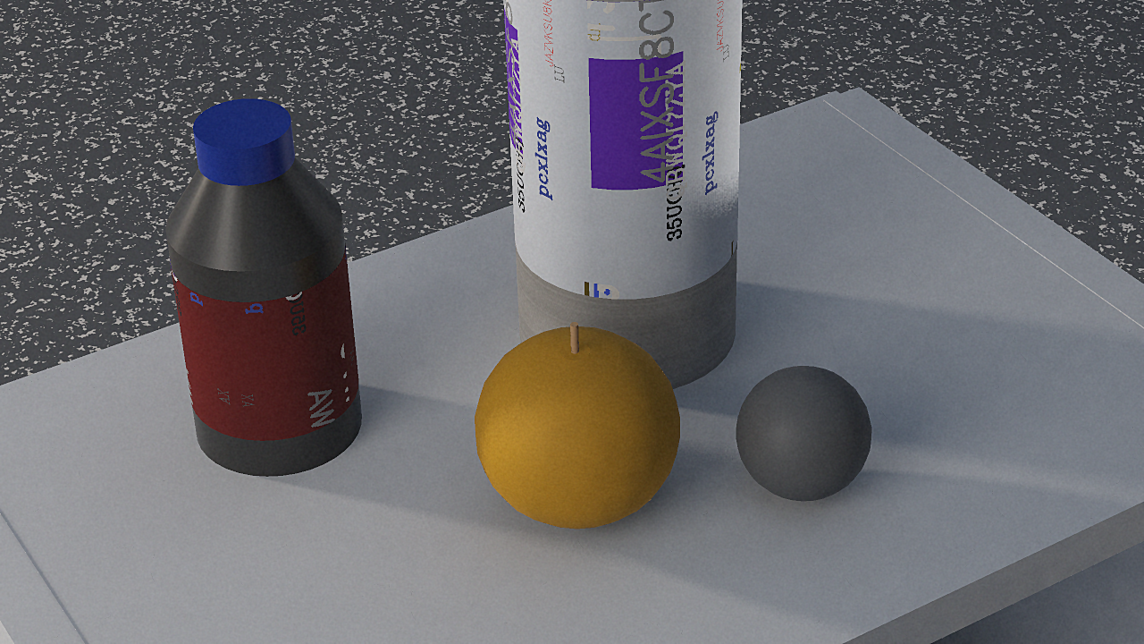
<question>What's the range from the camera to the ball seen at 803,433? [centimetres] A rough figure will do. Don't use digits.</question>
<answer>Seventy-three centimetres</answer>
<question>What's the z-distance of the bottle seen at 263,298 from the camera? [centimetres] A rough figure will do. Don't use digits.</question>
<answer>Seventy-three centimetres</answer>
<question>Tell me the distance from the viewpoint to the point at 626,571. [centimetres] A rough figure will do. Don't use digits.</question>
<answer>Seventy-three centimetres</answer>
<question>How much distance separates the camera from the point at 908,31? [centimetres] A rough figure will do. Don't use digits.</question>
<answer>Two hundred twenty-six centimetres</answer>
